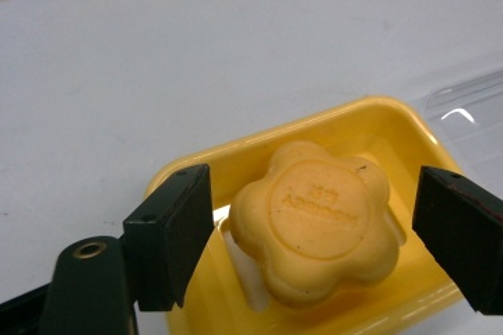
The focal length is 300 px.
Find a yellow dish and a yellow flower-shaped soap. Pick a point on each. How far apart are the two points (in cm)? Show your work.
Yellow dish: pixel (370, 129), depth ~ 15.4 cm
Yellow flower-shaped soap: pixel (313, 226), depth ~ 10.5 cm
Offset in the image plane ~ 5.3 cm
Depth offset = 15.4 - 10.5 = 4.9 cm
Straight-line distance = sqrt(offset in the image plane**2 + depth offset**2) = sqrt(5.3**2 + 4.9**2) = 7.2 cm
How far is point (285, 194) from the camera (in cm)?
11.0
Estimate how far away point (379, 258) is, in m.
0.103
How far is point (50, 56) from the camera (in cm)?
19.9
